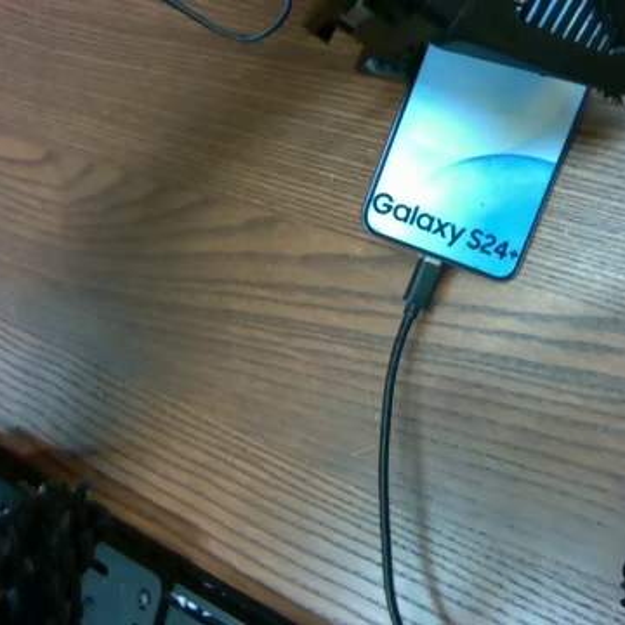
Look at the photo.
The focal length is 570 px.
From the current fingertip position, the phone located at (488, 115) is reached by moving 2.1 inches right, 1.8 inches up and 7.7 inches forward.
